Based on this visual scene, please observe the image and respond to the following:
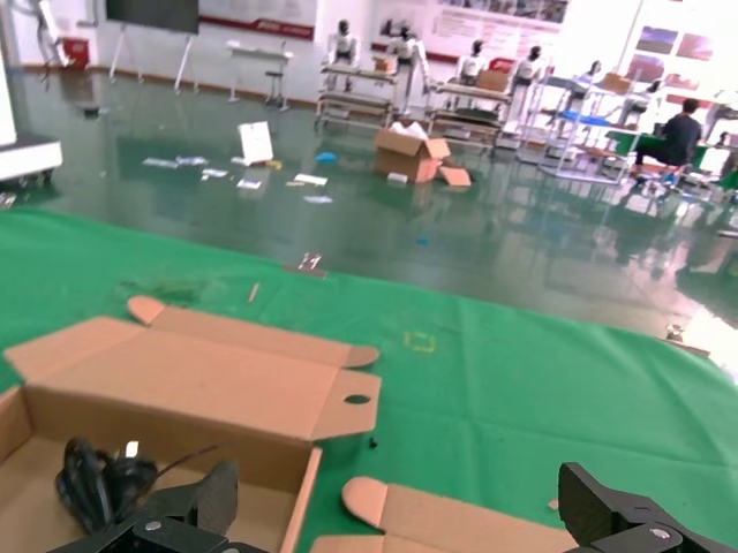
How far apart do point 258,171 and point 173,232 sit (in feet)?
4.982

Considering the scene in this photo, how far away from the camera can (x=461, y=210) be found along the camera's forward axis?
13.632 feet

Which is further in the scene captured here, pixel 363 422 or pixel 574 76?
pixel 574 76

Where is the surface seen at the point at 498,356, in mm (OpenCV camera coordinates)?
(166, 101, 589)

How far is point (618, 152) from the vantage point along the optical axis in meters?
6.077

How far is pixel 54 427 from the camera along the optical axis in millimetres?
364

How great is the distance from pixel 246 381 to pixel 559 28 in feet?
22.769

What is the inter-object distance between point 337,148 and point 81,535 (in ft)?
17.162

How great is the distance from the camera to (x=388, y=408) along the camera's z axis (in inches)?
18.47

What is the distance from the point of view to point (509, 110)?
20.783 ft

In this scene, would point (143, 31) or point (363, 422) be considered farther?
point (143, 31)

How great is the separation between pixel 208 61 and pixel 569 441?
283.65 inches

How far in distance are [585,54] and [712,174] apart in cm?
231.0

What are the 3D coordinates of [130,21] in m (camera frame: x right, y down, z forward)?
(-3.205, -3.442, 5.948)

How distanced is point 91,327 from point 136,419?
17.1cm

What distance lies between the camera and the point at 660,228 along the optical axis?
4.932 metres

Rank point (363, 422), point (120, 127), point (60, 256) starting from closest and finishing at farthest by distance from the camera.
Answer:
point (363, 422), point (60, 256), point (120, 127)

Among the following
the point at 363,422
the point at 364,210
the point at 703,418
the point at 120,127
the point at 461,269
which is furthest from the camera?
the point at 120,127

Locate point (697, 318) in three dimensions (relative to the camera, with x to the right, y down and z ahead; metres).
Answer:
(2.197, 0.265, 3.016)

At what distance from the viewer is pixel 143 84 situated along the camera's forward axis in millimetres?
6593

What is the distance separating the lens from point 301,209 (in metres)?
3.444

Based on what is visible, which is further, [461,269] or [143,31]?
[143,31]

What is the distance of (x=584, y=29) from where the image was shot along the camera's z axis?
18.832ft
